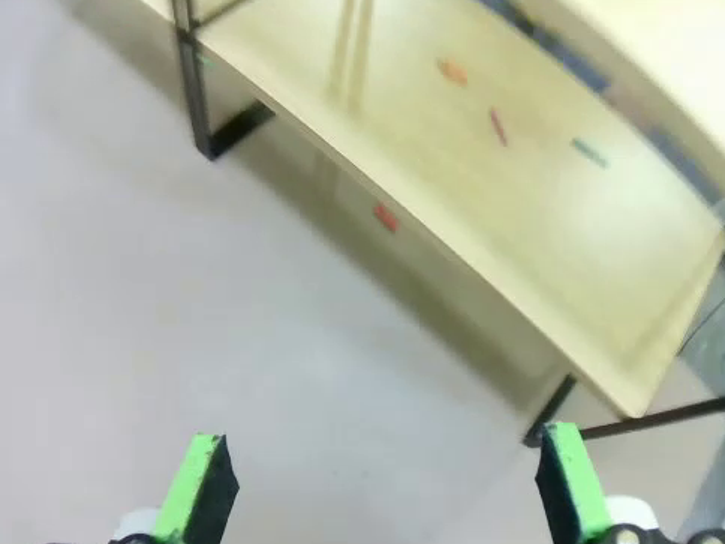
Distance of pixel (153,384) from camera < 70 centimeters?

yes

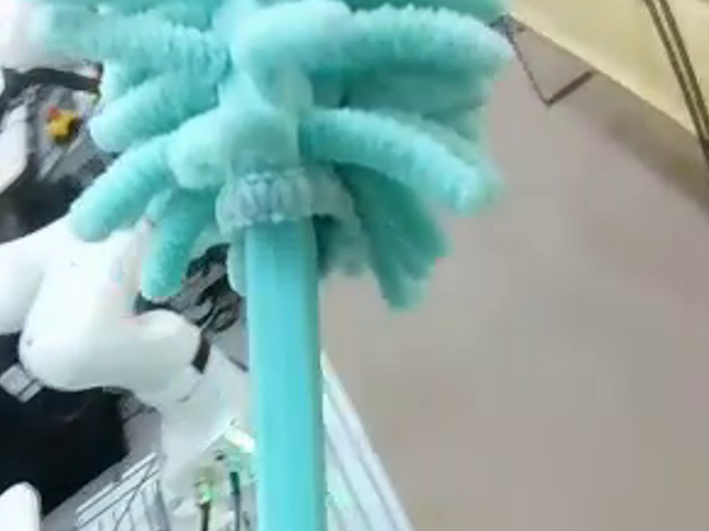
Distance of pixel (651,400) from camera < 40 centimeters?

no

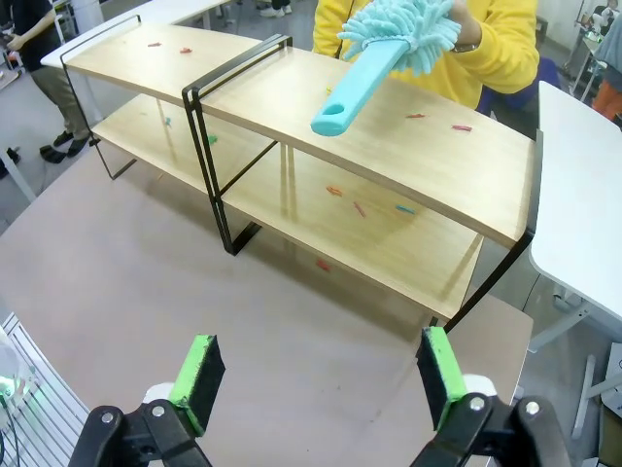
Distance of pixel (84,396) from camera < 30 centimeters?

no

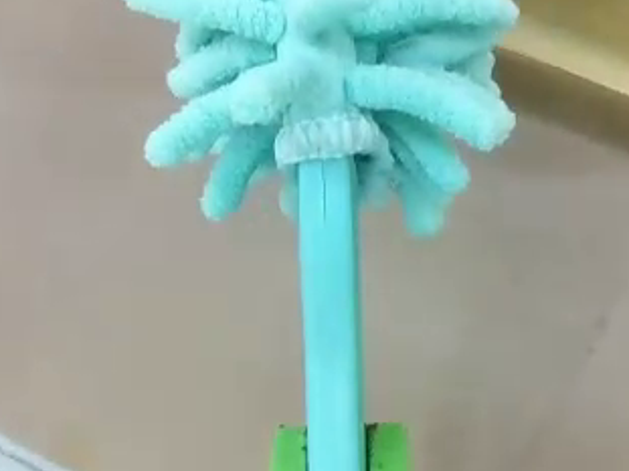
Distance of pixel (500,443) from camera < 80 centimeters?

yes

